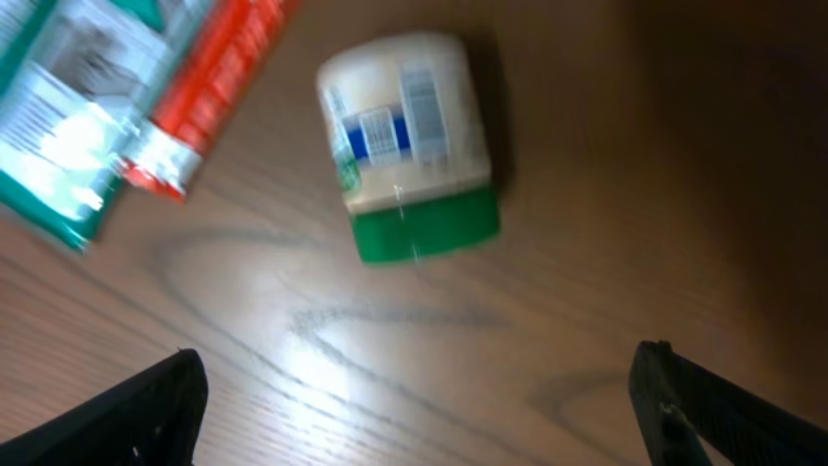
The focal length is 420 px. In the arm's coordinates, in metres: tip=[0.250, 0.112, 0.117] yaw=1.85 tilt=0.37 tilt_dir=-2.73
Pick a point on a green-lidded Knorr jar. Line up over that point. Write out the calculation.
Green-lidded Knorr jar: pixel (395, 84)
Where the gripper would land: (424, 280)
Gap right in the image: about -0.011 m
Gap up in the image: about 0.089 m
Image right, in the arm's axes = (cos(yaw), sin(yaw)) = (cos(1.85), sin(1.85)) = (-0.276, 0.961)
Image up, in the arm's axes = (-sin(yaw), cos(yaw)) = (-0.961, -0.276)
Move = gap right * image right + gap up * image up = -0.011 * (-0.276, 0.961) + 0.089 * (-0.961, -0.276) = (-0.082, -0.035) m
New position = tip + move = (0.250, 0.112) + (-0.082, -0.035) = (0.168, 0.077) m
Distance to move = sqrt((-0.082)^2 + (-0.035)^2) = 0.089 m
Lined up before the move (within 0.02 m)? 0.089 >= 0.02, so no
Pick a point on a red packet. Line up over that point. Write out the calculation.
Red packet: pixel (164, 154)
Where the gripper would land: (424, 280)
Gap right in the image: about -0.137 m
Gap up in the image: about 0.067 m
Image right, in the arm's axes = (cos(yaw), sin(yaw)) = (cos(1.85), sin(1.85)) = (-0.276, 0.961)
Image up, in the arm's axes = (-sin(yaw), cos(yaw)) = (-0.961, -0.276)
Move = gap right * image right + gap up * image up = -0.137 * (-0.276, 0.961) + 0.067 * (-0.961, -0.276) = (-0.027, -0.150) m
New position = tip + move = (0.250, 0.112) + (-0.027, -0.150) = (0.223, -0.038) m
Distance to move = sqrt((-0.027)^2 + (-0.150)^2) = 0.152 m
Lined up before the move (within 0.02 m)? 0.152 >= 0.02, so no
